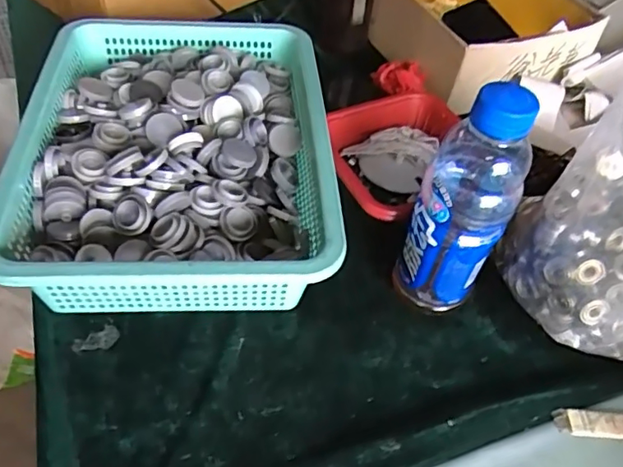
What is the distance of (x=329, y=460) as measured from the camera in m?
0.40

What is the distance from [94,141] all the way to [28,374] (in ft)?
2.59

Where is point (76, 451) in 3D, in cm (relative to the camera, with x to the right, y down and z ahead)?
(-17.0, 15.8, 38.6)

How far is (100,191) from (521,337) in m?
0.39

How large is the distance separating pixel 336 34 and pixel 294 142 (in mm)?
270

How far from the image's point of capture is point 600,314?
41.1cm

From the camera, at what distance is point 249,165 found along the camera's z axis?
516mm

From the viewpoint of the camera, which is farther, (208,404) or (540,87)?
(540,87)

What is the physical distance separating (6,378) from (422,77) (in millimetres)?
974

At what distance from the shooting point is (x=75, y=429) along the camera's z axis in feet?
1.30

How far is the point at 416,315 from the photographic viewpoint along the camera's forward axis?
0.50 metres

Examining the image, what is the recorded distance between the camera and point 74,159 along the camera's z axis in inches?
19.10

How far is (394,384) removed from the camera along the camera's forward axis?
450mm

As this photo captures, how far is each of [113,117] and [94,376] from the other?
0.811ft

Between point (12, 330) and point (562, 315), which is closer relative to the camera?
point (562, 315)

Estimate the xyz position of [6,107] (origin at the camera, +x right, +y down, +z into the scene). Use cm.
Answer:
(-47.8, -19.8, 85.7)

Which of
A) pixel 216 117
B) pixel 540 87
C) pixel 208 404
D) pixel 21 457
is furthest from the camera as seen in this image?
pixel 21 457

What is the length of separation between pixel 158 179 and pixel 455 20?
0.54m

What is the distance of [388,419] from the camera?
0.42 m

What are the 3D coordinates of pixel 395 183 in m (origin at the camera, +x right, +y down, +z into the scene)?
(0.087, -0.051, 0.580)

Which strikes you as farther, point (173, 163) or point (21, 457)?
point (21, 457)

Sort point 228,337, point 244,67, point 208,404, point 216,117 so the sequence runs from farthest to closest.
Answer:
point 244,67 → point 216,117 → point 228,337 → point 208,404

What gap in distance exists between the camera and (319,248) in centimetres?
42.3
